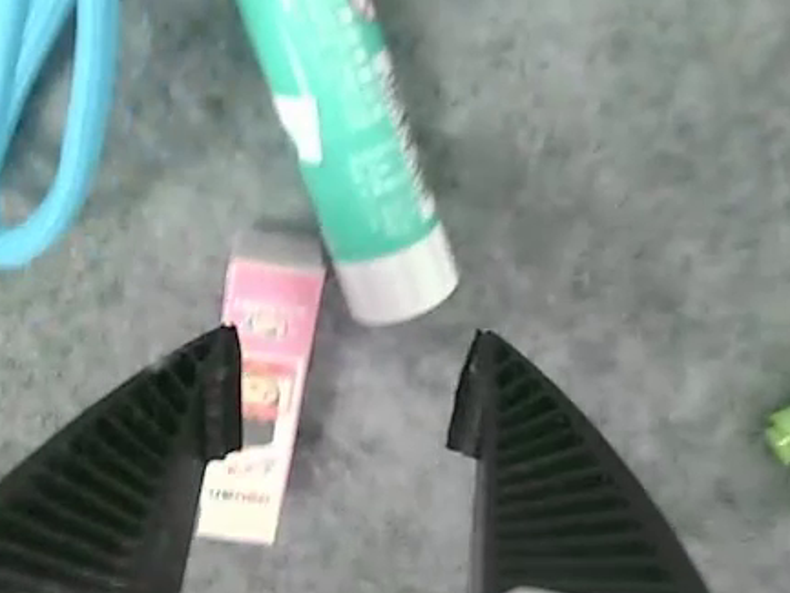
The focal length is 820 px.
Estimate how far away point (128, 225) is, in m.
0.156
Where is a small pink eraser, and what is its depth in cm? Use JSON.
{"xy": [259, 411], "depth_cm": 15.4}
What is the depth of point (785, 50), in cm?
14.7
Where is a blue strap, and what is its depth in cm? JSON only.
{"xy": [17, 62], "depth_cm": 12.6}
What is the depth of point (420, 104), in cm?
14.9
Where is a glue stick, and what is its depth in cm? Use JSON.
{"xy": [322, 62], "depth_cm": 13.0}
